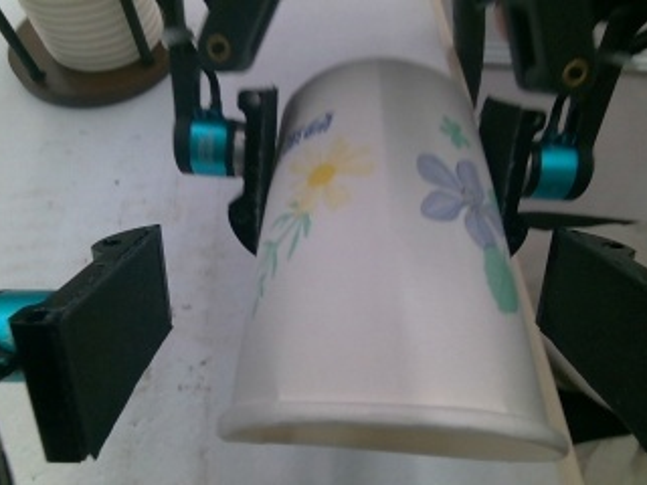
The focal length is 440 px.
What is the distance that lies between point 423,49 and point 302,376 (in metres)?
0.286

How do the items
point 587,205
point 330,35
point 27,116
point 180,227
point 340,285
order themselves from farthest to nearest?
point 587,205 > point 330,35 > point 27,116 > point 180,227 > point 340,285

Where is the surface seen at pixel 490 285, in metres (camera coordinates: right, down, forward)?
(0.027, 0.007, 0.073)

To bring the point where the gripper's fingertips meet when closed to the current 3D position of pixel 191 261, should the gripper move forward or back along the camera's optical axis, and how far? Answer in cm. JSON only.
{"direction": "forward", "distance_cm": 10.1}

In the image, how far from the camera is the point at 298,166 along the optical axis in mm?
91

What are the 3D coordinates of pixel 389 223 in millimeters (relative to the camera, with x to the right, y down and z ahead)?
(11, -3, 76)

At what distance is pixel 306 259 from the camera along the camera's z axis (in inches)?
2.96

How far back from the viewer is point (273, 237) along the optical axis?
0.084m

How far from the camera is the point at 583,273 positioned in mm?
88

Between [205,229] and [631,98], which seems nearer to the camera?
[205,229]

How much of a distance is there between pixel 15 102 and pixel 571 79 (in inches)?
11.70

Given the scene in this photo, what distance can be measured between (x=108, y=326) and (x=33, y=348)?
0.014 m

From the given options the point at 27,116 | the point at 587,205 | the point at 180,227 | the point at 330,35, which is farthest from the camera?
the point at 587,205

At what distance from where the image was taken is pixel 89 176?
0.237 m

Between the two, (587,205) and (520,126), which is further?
(587,205)

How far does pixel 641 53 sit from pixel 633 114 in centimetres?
20.9

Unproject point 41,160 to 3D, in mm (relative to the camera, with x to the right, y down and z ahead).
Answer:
(-158, -46, 241)

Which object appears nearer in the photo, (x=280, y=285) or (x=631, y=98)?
(x=280, y=285)

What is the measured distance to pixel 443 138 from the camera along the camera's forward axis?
0.090m

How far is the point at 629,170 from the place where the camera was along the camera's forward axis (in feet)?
3.396

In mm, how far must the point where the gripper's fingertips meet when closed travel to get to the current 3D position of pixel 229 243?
120

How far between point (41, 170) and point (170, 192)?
0.076 metres

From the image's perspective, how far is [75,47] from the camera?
247mm

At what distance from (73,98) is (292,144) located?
218 mm

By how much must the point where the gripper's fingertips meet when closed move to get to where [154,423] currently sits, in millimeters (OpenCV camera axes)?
(-77, 67, 66)

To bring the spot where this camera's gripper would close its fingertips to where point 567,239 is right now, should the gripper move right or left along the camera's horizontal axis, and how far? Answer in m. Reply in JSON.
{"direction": "right", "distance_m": 0.046}

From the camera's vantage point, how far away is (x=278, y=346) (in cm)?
6.8
